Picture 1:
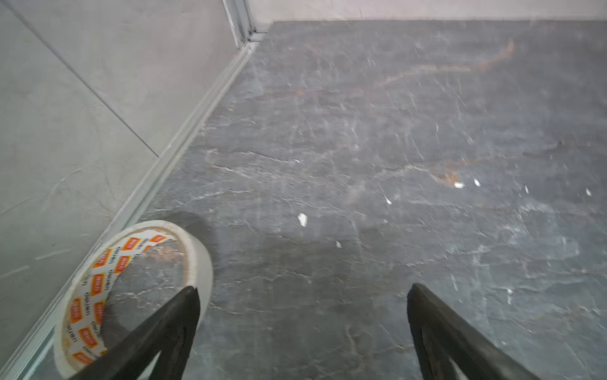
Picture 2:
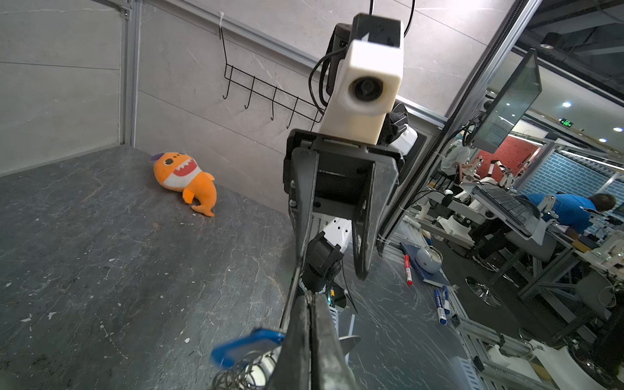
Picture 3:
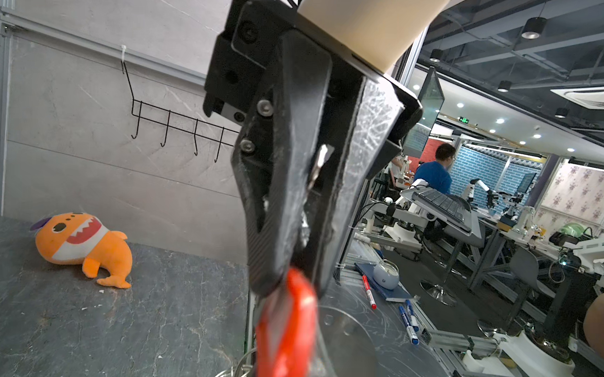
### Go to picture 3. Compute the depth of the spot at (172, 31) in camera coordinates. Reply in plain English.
Maybe 0.597 m.

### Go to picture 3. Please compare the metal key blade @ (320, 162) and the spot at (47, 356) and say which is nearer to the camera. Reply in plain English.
The metal key blade @ (320, 162) is closer to the camera.

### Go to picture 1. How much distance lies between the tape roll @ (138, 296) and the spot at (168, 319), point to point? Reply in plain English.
My estimate is 0.113 m.

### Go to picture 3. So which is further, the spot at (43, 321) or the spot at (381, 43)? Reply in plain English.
The farther one is the spot at (43, 321).

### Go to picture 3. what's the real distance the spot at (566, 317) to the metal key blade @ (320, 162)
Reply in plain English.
They're about 0.938 m apart.

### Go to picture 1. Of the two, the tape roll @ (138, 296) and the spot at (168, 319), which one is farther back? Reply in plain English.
The tape roll @ (138, 296) is further.

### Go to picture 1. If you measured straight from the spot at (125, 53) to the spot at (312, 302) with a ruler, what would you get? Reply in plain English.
It's about 0.312 m.

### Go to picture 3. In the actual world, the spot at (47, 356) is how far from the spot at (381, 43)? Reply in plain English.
That's roughly 0.610 m.

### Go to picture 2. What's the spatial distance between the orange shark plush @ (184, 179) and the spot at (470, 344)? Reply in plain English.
About 0.934 m, straight-line.

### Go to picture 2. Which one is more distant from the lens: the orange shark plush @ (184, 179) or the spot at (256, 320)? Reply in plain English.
The orange shark plush @ (184, 179), I'd say.

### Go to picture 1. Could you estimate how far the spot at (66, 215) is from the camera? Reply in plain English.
0.213 m or so.

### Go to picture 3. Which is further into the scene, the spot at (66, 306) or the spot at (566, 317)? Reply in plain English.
The spot at (566, 317), I'd say.

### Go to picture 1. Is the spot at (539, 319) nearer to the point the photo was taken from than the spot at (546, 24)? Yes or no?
yes

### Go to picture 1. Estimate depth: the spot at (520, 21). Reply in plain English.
Estimated at 0.281 m.

